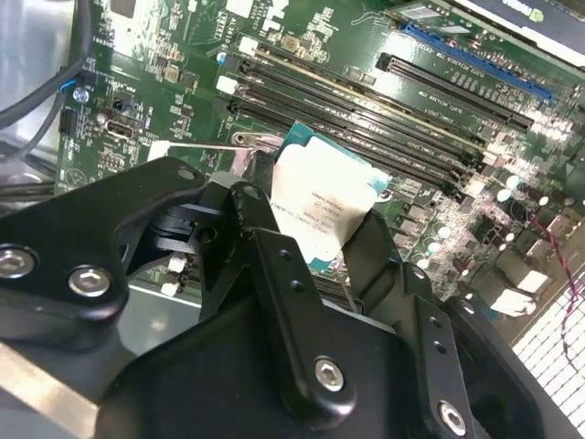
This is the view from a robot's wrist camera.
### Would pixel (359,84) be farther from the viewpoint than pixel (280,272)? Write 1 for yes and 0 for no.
1

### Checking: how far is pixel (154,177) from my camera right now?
9.6 cm.

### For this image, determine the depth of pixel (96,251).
6.7 cm.

